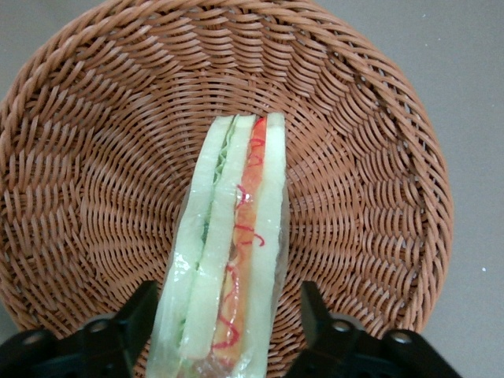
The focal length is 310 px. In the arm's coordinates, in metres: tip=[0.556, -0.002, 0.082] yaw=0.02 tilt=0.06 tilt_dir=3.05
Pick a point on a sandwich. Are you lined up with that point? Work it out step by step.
Sandwich: at (231, 236)
Going straight down, the gripper lands at: (231, 290)
Offset right in the image ~ 0.003 m
Offset up in the image ~ 0.034 m
Image right, in the arm's axes = (cos(yaw), sin(yaw)) = (cos(0.02), sin(0.02)) = (1.000, 0.020)
Image up, in the arm's axes = (-sin(yaw), cos(yaw)) = (-0.020, 1.000)
Move = offset right * image right + offset up * image up = 0.003 * (1.000, 0.020) + 0.034 * (-0.020, 1.000) = (0.002, 0.034) m
New position = tip + move = (0.556, -0.002) + (0.002, 0.034) = (0.558, 0.032) m
Length of the move = sqrt(0.002**2 + 0.034**2) = 0.034 m
Lined up (within 0.02 m)? 0.034 >= 0.02, so no
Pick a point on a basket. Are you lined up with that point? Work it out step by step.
Basket: at (94, 157)
Going straight down, the gripper lands at: (231, 290)
Offset right in the image ~ -0.112 m
Offset up in the image ~ 0.068 m
Image right, in the arm's axes = (cos(yaw), sin(yaw)) = (cos(0.02), sin(0.02)) = (1.000, 0.020)
Image up, in the arm's axes = (-sin(yaw), cos(yaw)) = (-0.020, 1.000)
Move = offset right * image right + offset up * image up = -0.112 * (1.000, 0.020) + 0.068 * (-0.020, 1.000) = (-0.113, 0.066) m
New position = tip + move = (0.556, -0.002) + (-0.113, 0.066) = (0.443, 0.064) m
Length of the move = sqrt((-0.113)**2 + 0.066**2) = 0.131 m
Lined up (within 0.02 m)? 0.131 >= 0.02, so no
